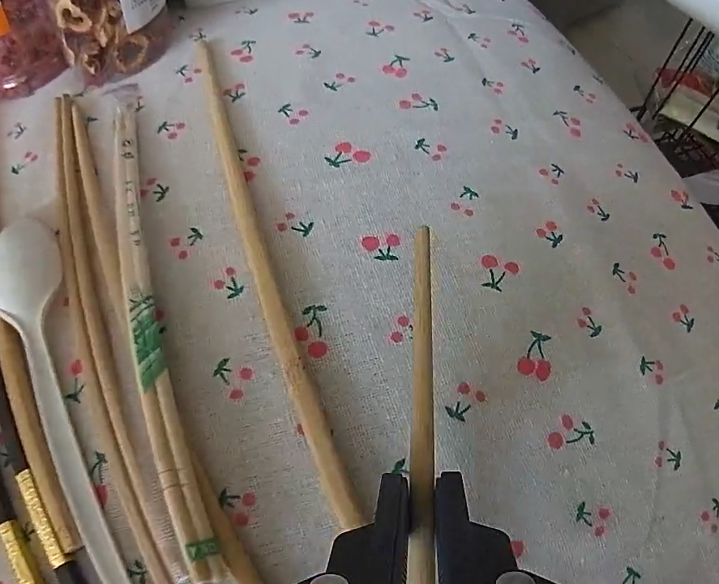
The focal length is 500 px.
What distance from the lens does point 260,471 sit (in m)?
0.140

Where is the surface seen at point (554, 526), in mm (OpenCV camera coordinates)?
(60, 73, 134)

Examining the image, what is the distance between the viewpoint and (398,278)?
0.173 meters

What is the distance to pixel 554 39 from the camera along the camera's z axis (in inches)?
10.23

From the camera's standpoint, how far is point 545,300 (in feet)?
0.567

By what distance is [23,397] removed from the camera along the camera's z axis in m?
0.141

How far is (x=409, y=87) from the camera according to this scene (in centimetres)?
22.1

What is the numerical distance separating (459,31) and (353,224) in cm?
15.0

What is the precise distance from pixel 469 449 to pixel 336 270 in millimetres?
75

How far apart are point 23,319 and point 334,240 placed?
0.118 metres

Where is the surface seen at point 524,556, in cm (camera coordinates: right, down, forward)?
(4.9, 8.0, 13.0)

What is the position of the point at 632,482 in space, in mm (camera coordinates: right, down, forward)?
(92, 63, 141)

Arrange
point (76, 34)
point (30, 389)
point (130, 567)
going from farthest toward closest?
point (76, 34), point (30, 389), point (130, 567)

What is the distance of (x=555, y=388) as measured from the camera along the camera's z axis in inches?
6.18

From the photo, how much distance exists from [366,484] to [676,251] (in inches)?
6.58

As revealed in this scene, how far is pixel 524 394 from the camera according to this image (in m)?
0.155

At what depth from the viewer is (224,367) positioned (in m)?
0.154

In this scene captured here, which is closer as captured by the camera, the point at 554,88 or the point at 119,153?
the point at 119,153

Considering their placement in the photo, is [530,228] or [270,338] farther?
[530,228]

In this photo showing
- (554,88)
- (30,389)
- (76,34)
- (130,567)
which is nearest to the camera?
(130,567)

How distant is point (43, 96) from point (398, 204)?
0.199 metres

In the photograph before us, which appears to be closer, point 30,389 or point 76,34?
point 30,389

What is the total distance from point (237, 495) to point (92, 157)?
0.155m
